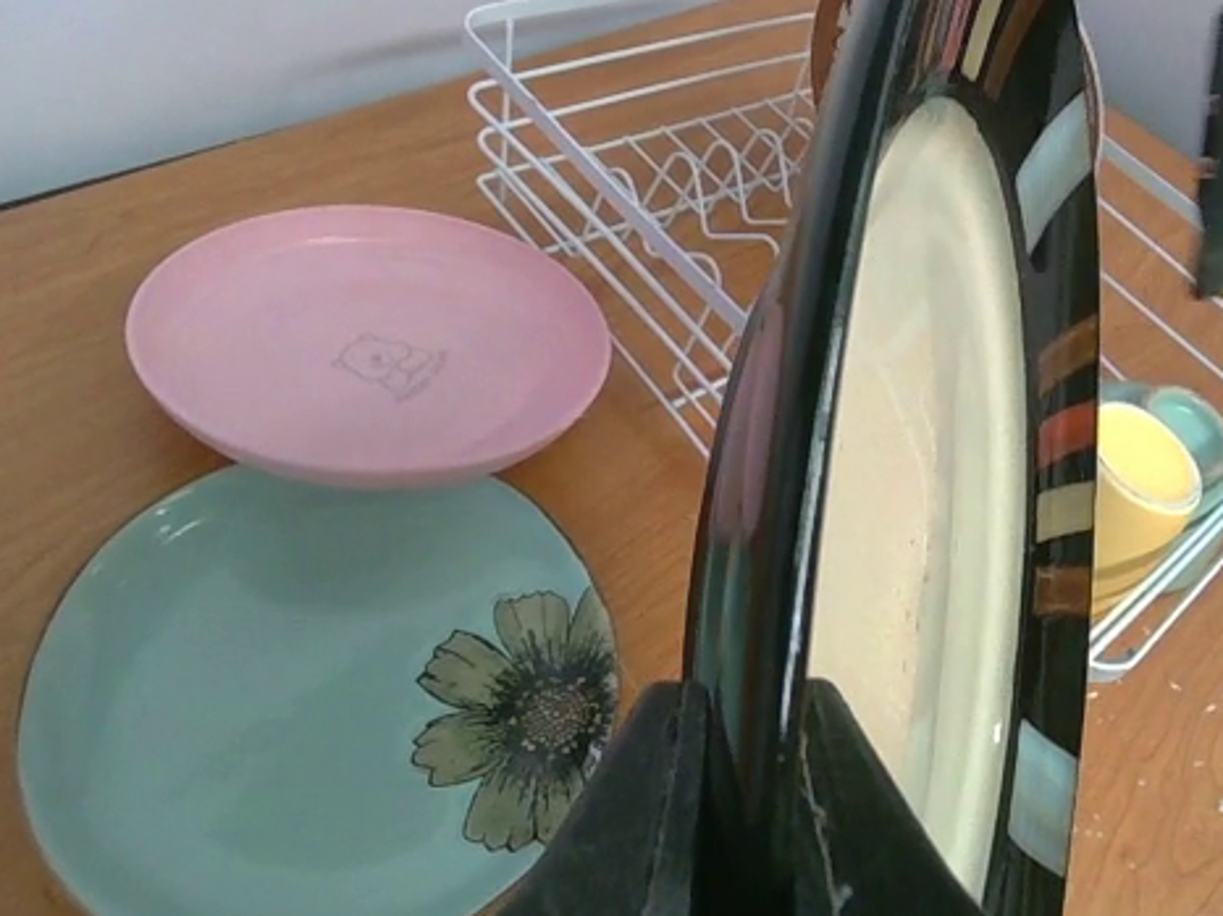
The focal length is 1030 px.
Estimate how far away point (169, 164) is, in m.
0.53
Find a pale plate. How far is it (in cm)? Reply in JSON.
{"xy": [269, 799], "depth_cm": 34.0}
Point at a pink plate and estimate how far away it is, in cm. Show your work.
Position in the image: (363, 347)
Endpoints: (129, 346), (610, 346)
Span in pixels = 610 - 129 = 481 px
Physical span ≈ 19.6 cm
Distance from the camera = focal length · physical span / span in pixels = 1030 · 19.6 / 481 = 42.0 cm
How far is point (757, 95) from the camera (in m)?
0.72
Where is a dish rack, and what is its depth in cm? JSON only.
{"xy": [641, 150], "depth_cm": 64.2}
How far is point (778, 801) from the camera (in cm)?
7.3
